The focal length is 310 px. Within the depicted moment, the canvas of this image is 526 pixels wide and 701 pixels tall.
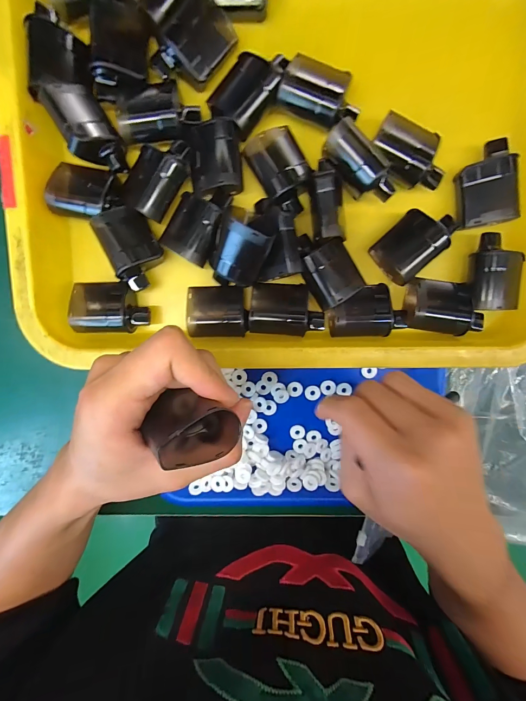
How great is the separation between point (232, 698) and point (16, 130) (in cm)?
37.7

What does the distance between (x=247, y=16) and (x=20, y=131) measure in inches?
6.78

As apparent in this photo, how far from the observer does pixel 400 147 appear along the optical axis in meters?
0.205

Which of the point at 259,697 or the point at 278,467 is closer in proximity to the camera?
the point at 259,697

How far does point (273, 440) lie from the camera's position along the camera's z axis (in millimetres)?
283

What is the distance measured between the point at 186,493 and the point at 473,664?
0.786 ft

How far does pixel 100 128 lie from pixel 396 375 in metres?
0.260

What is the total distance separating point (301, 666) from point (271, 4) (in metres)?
0.454

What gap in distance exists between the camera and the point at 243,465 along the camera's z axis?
270 millimetres

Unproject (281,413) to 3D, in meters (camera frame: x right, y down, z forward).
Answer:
(0.017, 0.058, 0.280)

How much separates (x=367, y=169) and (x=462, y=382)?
199 millimetres

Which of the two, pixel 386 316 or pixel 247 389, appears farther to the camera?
pixel 247 389

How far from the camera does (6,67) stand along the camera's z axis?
0.194m

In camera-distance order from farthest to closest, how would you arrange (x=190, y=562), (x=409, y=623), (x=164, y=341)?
1. (x=190, y=562)
2. (x=409, y=623)
3. (x=164, y=341)

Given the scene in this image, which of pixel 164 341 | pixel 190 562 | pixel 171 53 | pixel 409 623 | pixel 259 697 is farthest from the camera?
pixel 190 562

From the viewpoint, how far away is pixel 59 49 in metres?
0.199

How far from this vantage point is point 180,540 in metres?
0.459

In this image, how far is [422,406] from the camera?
0.177 meters

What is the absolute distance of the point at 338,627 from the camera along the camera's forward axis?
233mm

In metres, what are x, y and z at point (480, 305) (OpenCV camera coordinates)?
(0.160, -0.033, 0.225)

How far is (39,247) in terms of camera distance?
0.705ft

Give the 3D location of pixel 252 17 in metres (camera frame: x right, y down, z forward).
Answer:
(-0.007, -0.232, 0.214)

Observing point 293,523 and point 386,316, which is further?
point 293,523
